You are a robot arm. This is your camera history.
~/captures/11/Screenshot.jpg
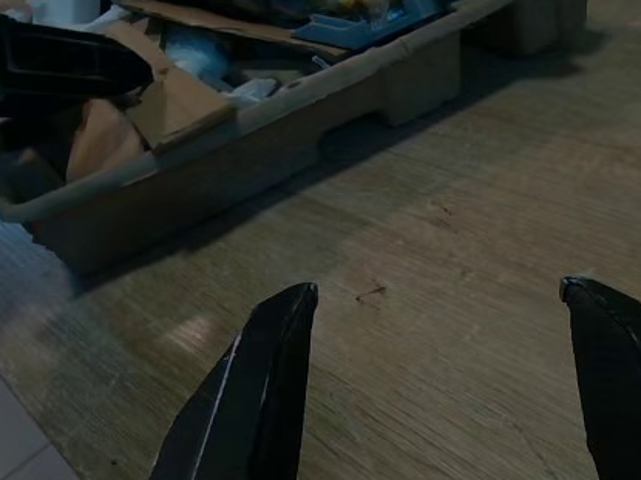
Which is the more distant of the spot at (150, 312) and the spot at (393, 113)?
the spot at (393, 113)
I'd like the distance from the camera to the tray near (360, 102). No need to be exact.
0.30 meters
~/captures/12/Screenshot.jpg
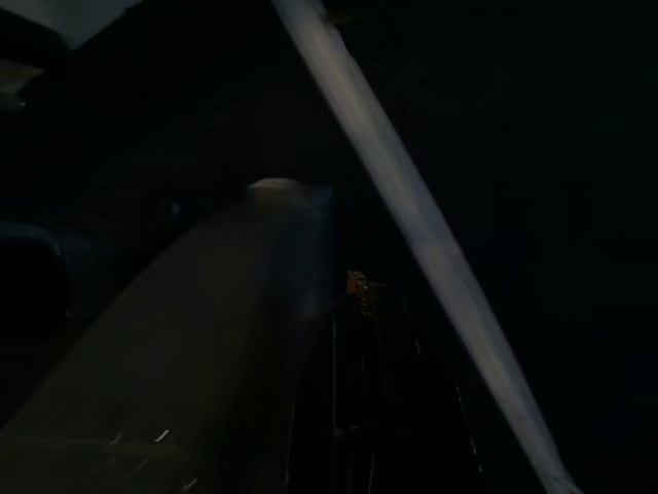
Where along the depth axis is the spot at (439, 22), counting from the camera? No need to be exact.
0.57 meters
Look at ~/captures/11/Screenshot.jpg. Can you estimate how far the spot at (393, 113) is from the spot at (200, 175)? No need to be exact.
0.10 meters
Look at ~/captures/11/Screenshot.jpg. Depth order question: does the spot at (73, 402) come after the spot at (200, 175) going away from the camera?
no
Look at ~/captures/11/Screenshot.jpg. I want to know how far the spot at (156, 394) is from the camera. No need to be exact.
0.23 meters
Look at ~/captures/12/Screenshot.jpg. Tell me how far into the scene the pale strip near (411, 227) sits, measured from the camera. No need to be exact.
0.63 meters
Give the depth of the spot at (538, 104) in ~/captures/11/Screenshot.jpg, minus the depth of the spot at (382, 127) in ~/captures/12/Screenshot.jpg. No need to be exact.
-0.29 meters
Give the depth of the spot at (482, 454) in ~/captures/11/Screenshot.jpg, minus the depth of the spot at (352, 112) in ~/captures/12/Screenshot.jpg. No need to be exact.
-0.43 meters
